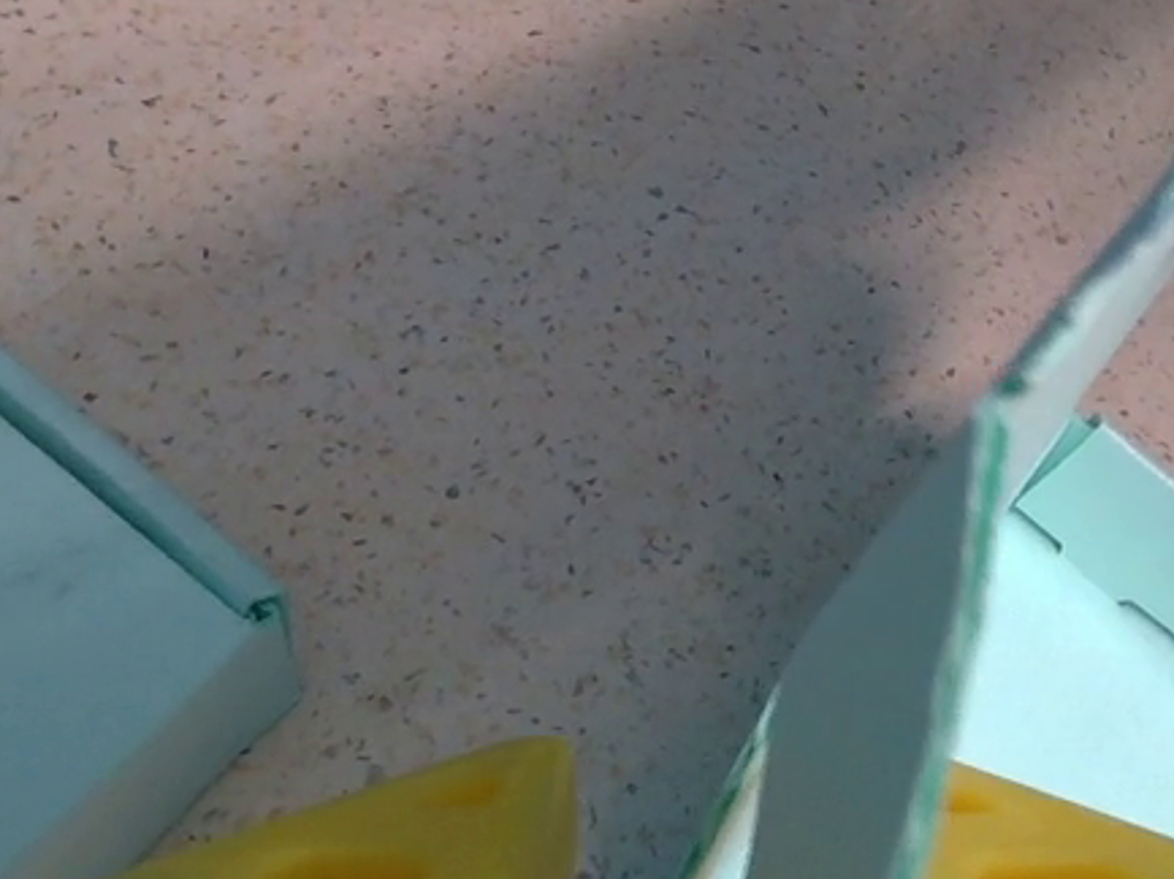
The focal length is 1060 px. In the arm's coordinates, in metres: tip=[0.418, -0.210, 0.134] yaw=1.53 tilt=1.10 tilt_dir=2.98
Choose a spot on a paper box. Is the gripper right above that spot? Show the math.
Paper box: pixel (58, 652)
Going straight down, the gripper lands at: (708, 796)
Offset right in the image ≈ -0.082 m
Offset up in the image ≈ 0.034 m
Image right, in the arm's axes = (cos(yaw), sin(yaw)) = (cos(1.53), sin(1.53)) = (0.041, 0.999)
Image up, in the arm's axes = (-sin(yaw), cos(yaw)) = (-0.999, 0.041)
Move = offset right × image right + offset up × image up = -0.082 × (0.041, 0.999) + 0.034 × (-0.999, 0.041) = (-0.037, -0.081) m
New position = tip + move = (0.418, -0.210) + (-0.037, -0.081) = (0.381, -0.291) m
Length of the move = √((-0.037)² + (-0.081)²) = 0.089 m
Lined up (within 0.02 m)? 0.089 ≥ 0.02, so no
